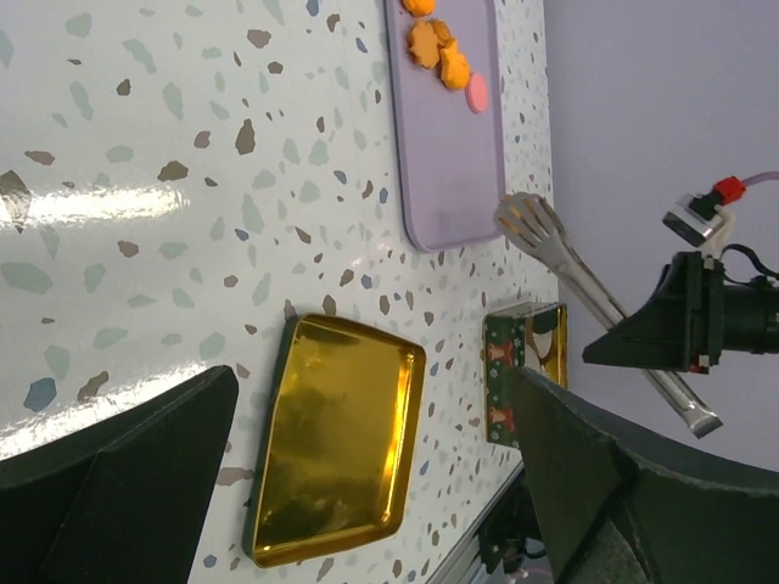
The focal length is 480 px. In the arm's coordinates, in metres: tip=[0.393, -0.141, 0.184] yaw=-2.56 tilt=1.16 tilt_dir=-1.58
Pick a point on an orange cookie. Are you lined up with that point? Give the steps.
Orange cookie: at (422, 41)
Where the gripper would land if lowered straight down: (126, 343)
Error right in the picture: about 0.252 m
Error up in the picture: about 0.272 m
Picture right, in the arm's axes = (cos(yaw), sin(yaw)) = (cos(-2.56), sin(-2.56)) = (-0.836, -0.549)
Picture up, in the arm's axes = (-sin(yaw), cos(yaw)) = (0.549, -0.836)
Move = error right * picture right + error up * picture up = 0.252 * (-0.836, -0.549) + 0.272 * (0.549, -0.836) = (-0.061, -0.366) m
Goal = tip + move = (0.393, -0.141) + (-0.061, -0.366) = (0.332, -0.507) m
Length of the move = sqrt((-0.061)^2 + (-0.366)^2) = 0.371 m
Lined up (within 0.02 m)? 0.371 >= 0.02, so no
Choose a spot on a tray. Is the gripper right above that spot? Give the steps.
Tray: at (336, 453)
Where the gripper would land if lowered straight down: (126, 343)
Error right in the picture: about 0.167 m
Error up in the picture: about -0.099 m
Picture right, in the arm's axes = (cos(yaw), sin(yaw)) = (cos(-2.56), sin(-2.56)) = (-0.836, -0.549)
Picture up, in the arm's axes = (-sin(yaw), cos(yaw)) = (0.549, -0.836)
Move = error right * picture right + error up * picture up = 0.167 * (-0.836, -0.549) + (-0.099) * (0.549, -0.836) = (-0.194, -0.009) m
Goal = tip + move = (0.393, -0.141) + (-0.194, -0.009) = (0.199, -0.150) m
Length of the move = sqrt((-0.194)^2 + (-0.009)^2) = 0.194 m
Lined up (within 0.02 m)? 0.194 >= 0.02, so no
